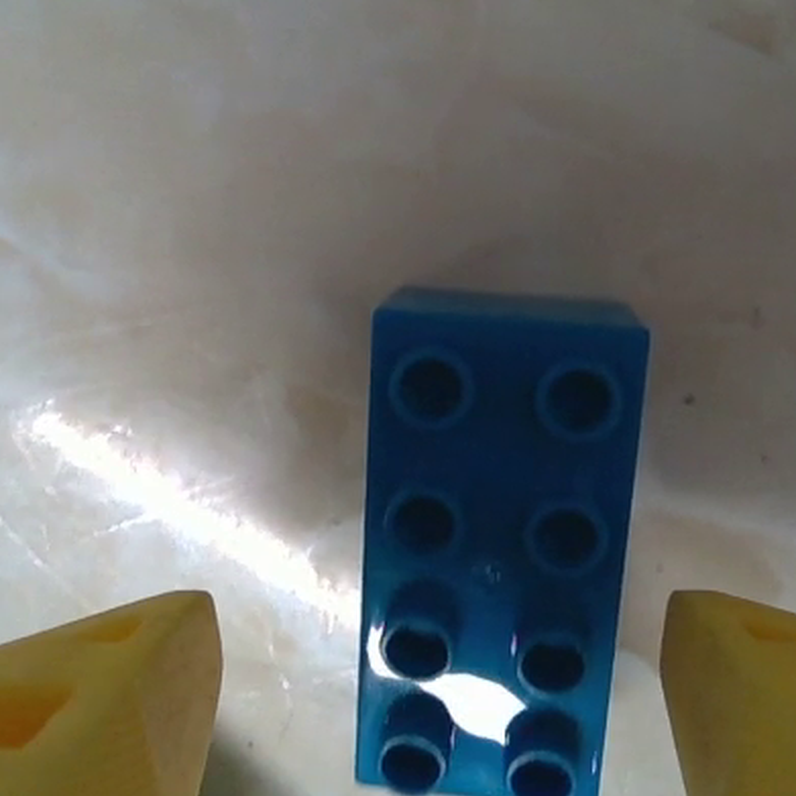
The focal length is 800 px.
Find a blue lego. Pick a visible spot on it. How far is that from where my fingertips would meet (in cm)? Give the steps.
Where the fingertips would meet: pixel (441, 631), depth ≈ 9.3 cm
Blue lego: pixel (505, 406), depth ≈ 9.0 cm
Forward = object depth - fingertip depth = 9.0 - 9.3 = -0.3 cm
Right of the fingertips ≈ 0.7 cm
Down from the fingertips ≈ -2.7 cm
Total distance = √(forward² + right² + down²) = √((-0.3)² + 0.7² + (-2.7)²) = 2.8 cm
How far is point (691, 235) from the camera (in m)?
0.10
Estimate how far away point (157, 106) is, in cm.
10.8
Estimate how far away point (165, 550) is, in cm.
12.1
